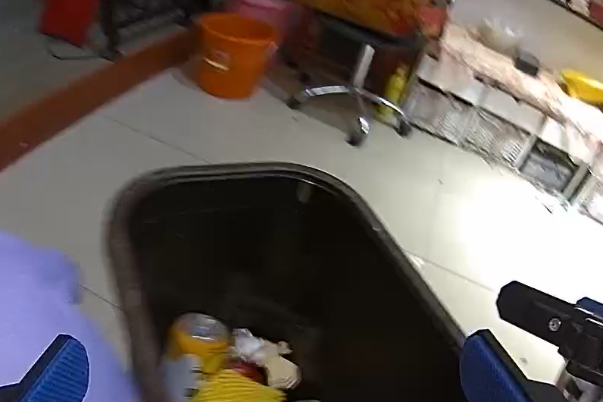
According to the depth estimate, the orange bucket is 1574 mm from the camera.
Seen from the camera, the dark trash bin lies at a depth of 436 mm.
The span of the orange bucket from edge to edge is 259 mm.
